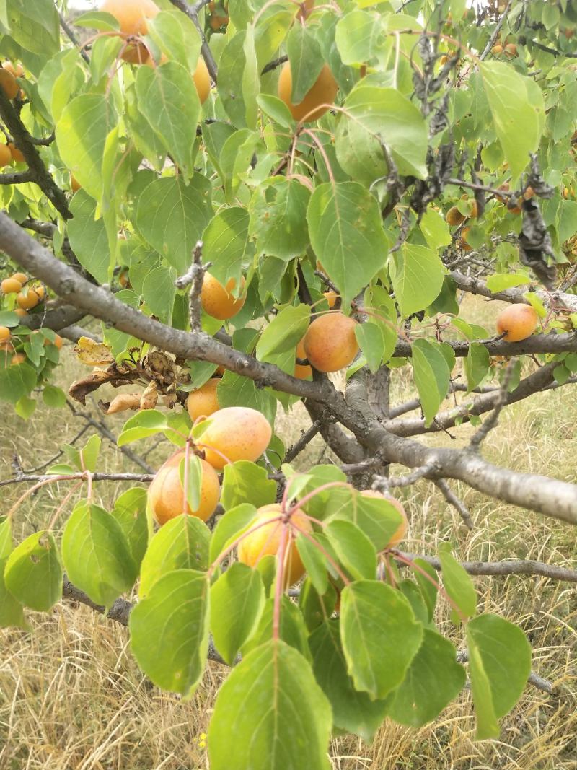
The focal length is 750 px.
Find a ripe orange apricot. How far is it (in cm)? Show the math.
Position in the image: (273, 541)
Edge pixels: (262, 507), (290, 585)
Apparent size = sqrt((290 - 262)^2 + (585 - 507)^2) = 83 px
Real size ≈ 4.4 cm
Depth = focal length * real size / apparent size = 750 * 4.4 / 83 = 39.8 cm
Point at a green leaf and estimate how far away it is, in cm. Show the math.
Position in the image: (173, 631)
Edge pixels: (167, 688), (177, 570)
Apparent size = sqrt((177 - 167)^2 + (688 - 570)^2) = 118 px
Real size ≈ 5.8 cm
Depth = focal length * real size / apparent size = 750 * 5.8 / 118 = 36.9 cm
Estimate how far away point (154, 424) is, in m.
0.466
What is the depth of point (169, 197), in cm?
52.5
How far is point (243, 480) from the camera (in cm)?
44.2
